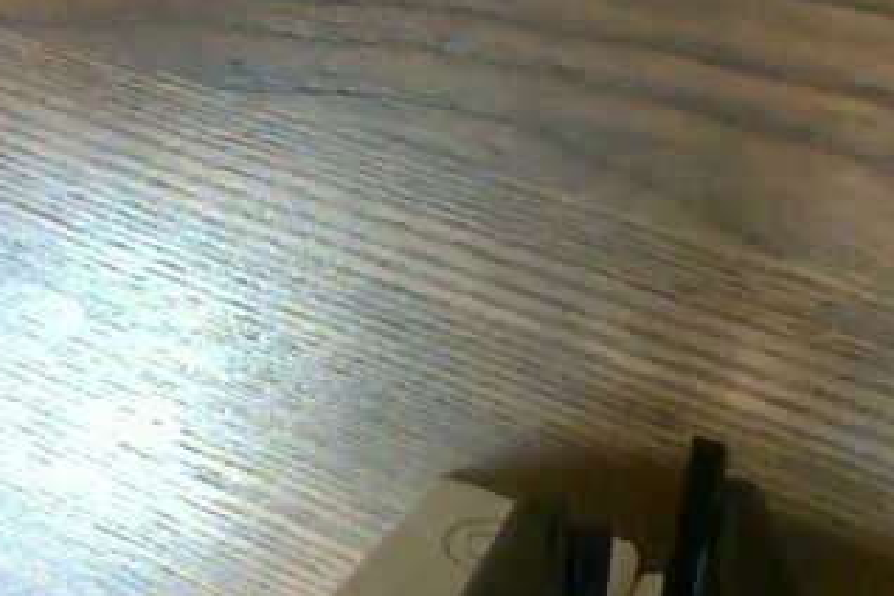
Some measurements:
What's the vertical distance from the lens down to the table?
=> 10.2 cm
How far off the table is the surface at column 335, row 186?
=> 0.0 cm
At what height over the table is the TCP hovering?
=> 2.3 cm
